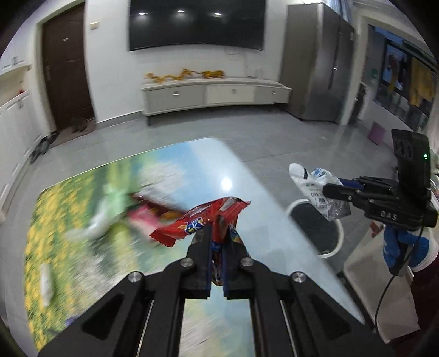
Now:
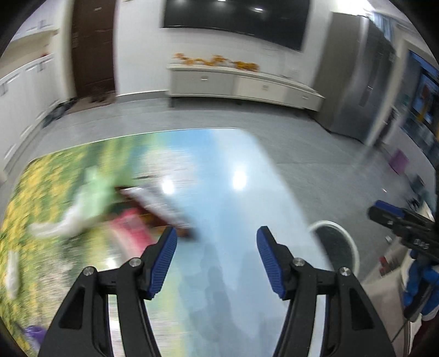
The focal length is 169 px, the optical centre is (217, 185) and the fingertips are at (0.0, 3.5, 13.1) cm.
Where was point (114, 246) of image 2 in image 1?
[134, 233]
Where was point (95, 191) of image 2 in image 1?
[114, 199]
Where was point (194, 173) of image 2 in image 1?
[182, 177]
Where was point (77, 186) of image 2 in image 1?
[97, 200]
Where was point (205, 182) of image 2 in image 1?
[191, 181]
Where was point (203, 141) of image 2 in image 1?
[184, 152]
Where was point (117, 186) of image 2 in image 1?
[129, 192]
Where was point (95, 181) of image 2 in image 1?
[112, 192]
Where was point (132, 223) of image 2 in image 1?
[145, 215]
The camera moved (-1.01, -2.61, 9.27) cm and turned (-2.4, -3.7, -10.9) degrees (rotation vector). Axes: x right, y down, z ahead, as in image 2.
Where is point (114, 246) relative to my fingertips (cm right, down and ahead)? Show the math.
Same point in image 1: (134, 233)
Lens distortion: too large to triangulate
Depth ≈ 16.1 cm
Right of the camera ≈ -12.1 cm
Down from the camera ≈ 7.1 cm
Offset = (right, down, depth) - fingertips = (-12.1, 7.1, 16.1) - (0.0, 3.5, 13.1) = (-12.1, 3.6, 3.0) cm
Between the fingers? no
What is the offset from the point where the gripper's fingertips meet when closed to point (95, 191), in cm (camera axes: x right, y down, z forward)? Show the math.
Same point in image 1: (114, 199)
Lens distortion: too large to triangulate
Depth ≈ 16.2 cm
Right of the camera ≈ -14.5 cm
Down from the camera ≈ 0.8 cm
Offset = (right, down, depth) - fingertips = (-14.5, 0.8, 16.2) - (0.0, 3.5, 13.1) = (-14.5, -2.7, 3.1) cm
Between the fingers? no
